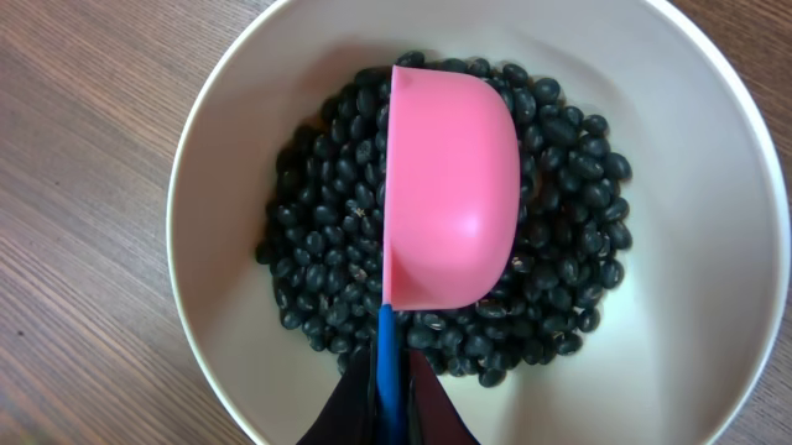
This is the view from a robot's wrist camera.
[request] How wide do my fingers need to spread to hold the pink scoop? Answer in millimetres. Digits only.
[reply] 37
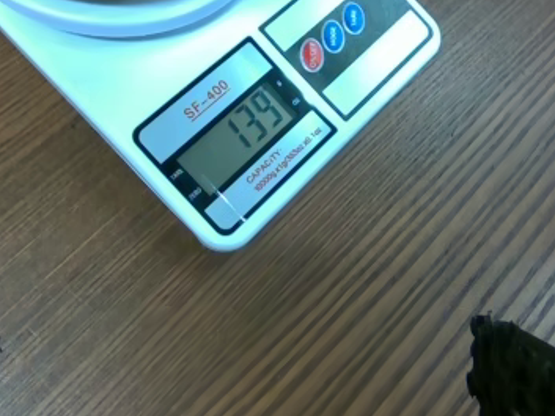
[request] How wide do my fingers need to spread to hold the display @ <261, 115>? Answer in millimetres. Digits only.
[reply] 19
